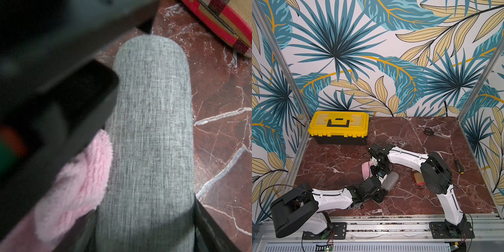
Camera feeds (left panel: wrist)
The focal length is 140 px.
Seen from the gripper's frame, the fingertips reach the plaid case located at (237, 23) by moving 4.0 in to the right, 4.4 in up and 4.7 in forward.
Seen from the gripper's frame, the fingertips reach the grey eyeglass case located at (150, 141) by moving 0.1 in to the right, 1.6 in up and 0.5 in forward.
